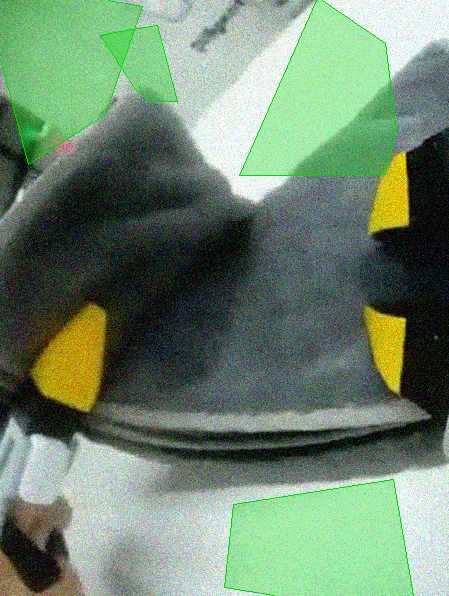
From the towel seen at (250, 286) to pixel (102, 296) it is 0.068 metres.
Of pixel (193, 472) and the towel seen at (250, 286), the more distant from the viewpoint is pixel (193, 472).
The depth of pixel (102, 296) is 0.144 metres.
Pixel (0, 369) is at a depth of 0.131 metres.
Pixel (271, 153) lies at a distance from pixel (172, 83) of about 2.371 metres.
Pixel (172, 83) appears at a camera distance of 2.137 metres.
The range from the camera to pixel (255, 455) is 0.150 metres.
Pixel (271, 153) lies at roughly 0.315 metres from the camera.
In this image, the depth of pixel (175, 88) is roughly 2.165 metres.
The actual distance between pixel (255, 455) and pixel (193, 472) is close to 0.057 metres.
